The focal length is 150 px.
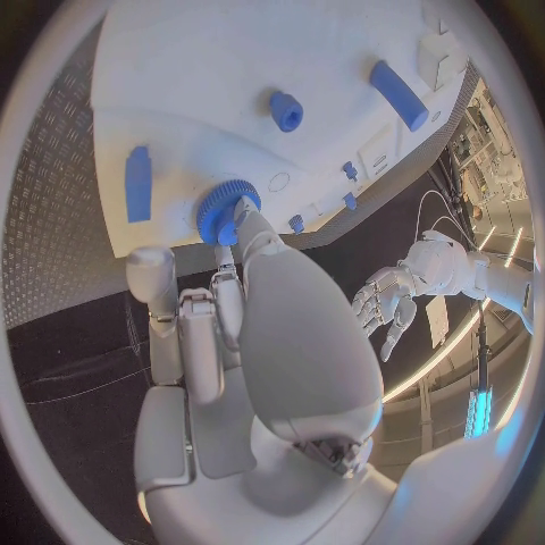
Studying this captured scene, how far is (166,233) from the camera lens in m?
0.115

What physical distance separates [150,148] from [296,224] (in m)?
0.205

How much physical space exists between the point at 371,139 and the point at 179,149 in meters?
0.192

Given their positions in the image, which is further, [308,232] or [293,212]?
[308,232]

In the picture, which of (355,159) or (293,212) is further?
(293,212)

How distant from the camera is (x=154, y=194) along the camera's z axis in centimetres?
7.8

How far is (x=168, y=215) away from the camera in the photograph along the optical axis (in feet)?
0.328

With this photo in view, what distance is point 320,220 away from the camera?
321mm

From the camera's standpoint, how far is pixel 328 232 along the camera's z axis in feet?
1.529

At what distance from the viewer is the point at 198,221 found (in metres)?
0.119

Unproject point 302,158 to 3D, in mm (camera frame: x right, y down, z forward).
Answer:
(28, -72, 107)

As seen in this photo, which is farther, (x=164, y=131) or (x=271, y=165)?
(x=271, y=165)

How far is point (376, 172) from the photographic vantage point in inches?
7.71

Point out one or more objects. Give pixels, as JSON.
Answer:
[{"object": "gear", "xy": [224, 214]}]

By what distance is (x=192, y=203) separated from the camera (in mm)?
106

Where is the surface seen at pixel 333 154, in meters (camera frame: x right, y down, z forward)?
(0.068, -0.098, 0.134)

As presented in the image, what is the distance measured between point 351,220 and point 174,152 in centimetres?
56.1

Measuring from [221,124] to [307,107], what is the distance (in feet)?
0.161
